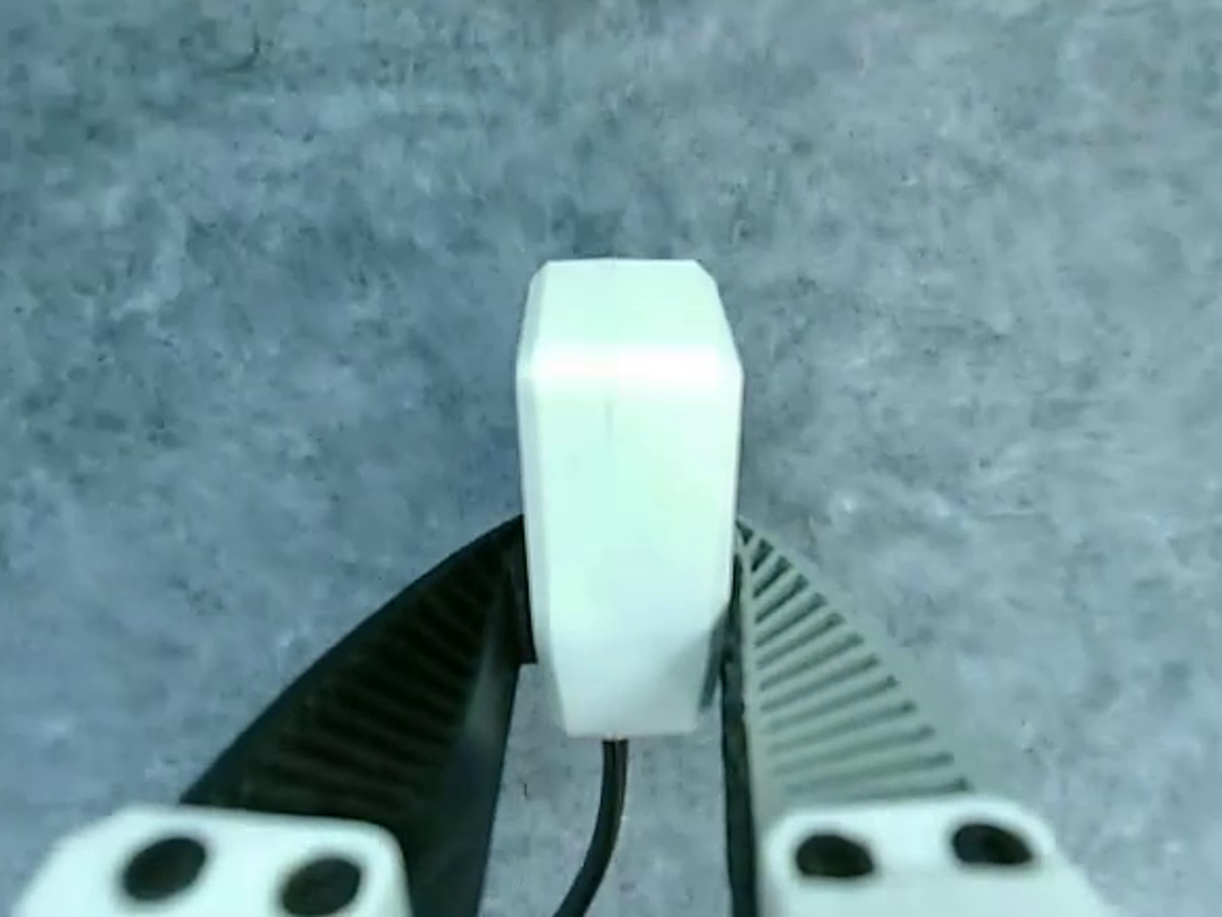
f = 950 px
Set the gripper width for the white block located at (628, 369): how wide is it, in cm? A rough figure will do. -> 2 centimeters
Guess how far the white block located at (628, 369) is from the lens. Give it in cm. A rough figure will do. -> 9 centimeters
